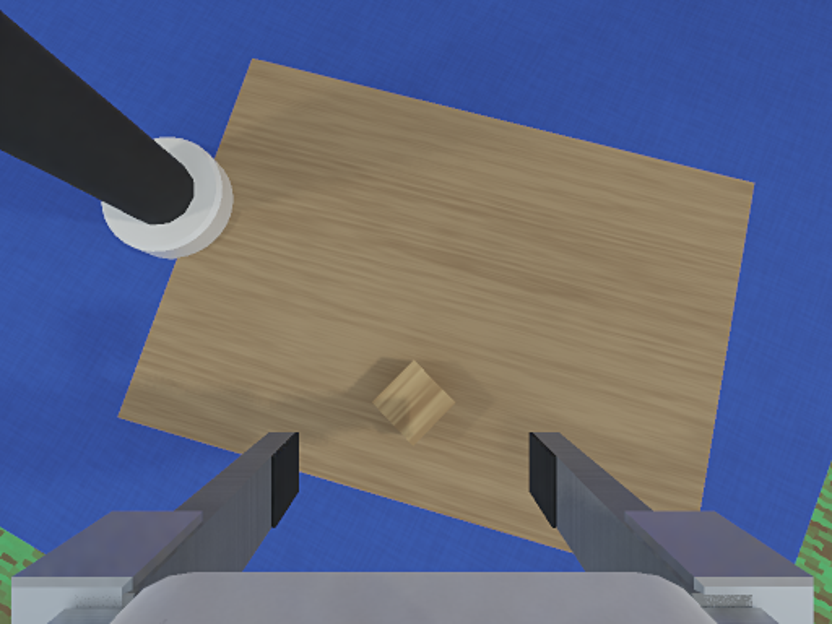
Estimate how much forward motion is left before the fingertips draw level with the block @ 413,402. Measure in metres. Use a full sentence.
Moving straight along its axis, the tool tip reaches the level of the block @ 413,402 after 0.095 meters.

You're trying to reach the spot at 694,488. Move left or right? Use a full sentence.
To bring the tool in line with the spot at 694,488, nudge it right.

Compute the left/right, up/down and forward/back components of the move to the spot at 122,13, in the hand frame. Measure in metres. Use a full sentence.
Measured from the fingertips in the gripper frame, the spot at 122,13 lies 0.250 meters to the left, 0.314 meters up and 0.183 meters forward.

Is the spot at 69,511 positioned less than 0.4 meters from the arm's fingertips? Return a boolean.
True

